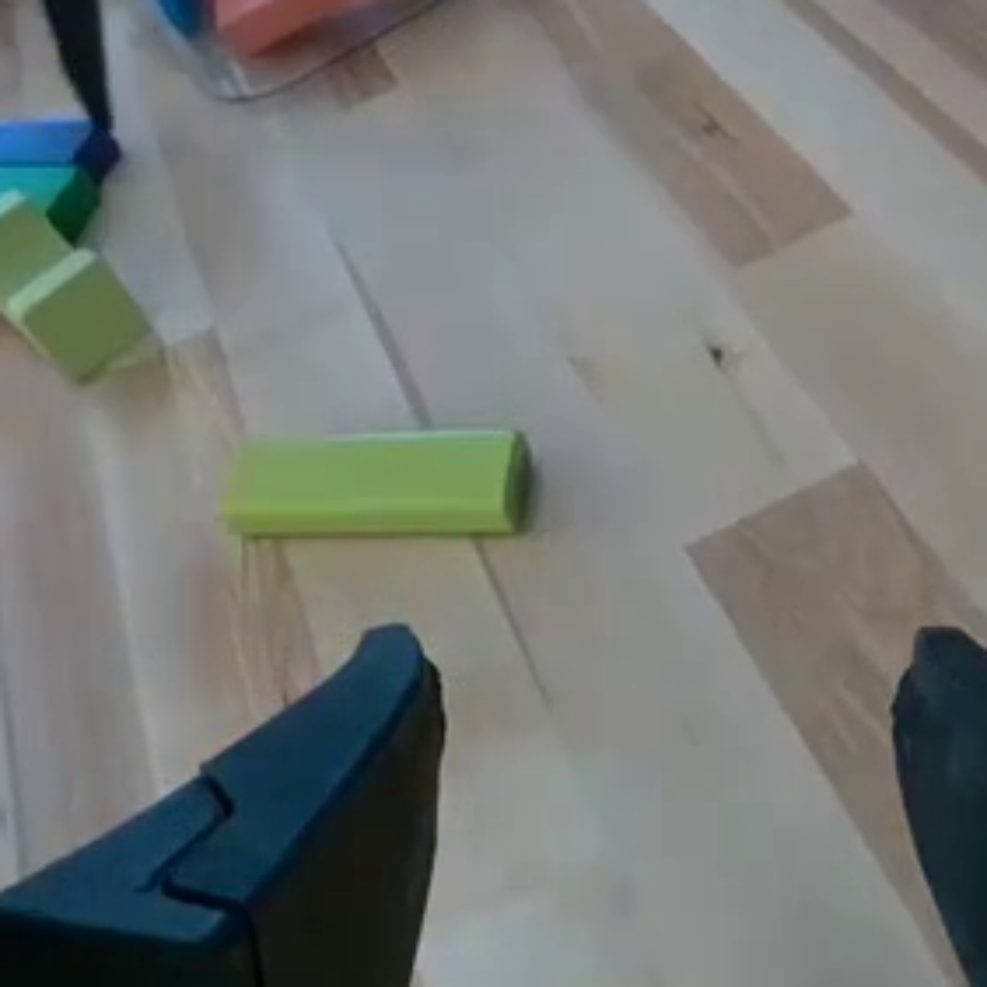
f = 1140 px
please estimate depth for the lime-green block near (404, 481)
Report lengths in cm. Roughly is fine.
27 centimetres.

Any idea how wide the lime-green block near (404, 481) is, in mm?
25 millimetres.

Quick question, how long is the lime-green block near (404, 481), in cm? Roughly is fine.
8 centimetres.

